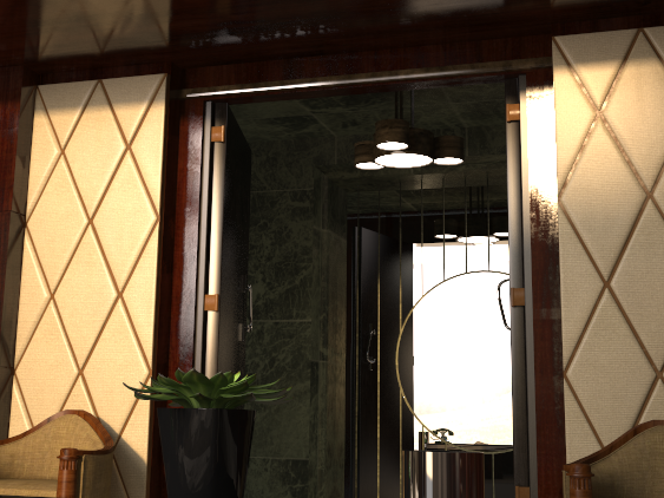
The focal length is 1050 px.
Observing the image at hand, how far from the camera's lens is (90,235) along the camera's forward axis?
161 inches

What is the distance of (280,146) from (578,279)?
8.18 ft

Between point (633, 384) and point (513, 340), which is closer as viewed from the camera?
point (633, 384)

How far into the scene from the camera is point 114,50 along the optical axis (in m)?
4.03

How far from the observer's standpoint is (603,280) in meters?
3.50

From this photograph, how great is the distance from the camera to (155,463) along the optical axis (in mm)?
3921

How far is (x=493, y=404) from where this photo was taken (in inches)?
214

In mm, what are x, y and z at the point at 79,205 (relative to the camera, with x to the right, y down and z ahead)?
(-1003, -171, 4122)

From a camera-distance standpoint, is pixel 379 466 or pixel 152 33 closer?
pixel 152 33

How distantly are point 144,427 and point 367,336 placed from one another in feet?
6.58

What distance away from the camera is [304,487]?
532cm

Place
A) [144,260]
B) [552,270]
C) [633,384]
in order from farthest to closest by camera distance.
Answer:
[144,260] > [552,270] > [633,384]

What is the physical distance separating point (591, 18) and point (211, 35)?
1.38 meters

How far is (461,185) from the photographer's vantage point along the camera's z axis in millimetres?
5666

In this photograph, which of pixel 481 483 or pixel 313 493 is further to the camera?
pixel 313 493

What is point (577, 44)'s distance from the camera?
3645 mm

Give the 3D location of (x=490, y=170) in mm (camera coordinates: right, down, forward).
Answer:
(822, -410, 5462)

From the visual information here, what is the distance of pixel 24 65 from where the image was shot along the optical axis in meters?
4.22

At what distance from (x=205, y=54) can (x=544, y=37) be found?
130 centimetres

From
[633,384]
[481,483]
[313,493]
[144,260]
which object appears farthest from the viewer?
[313,493]

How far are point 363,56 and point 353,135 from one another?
1535mm

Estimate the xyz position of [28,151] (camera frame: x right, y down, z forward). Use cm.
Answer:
(-124, -40, 423)

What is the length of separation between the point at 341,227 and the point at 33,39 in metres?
2.35
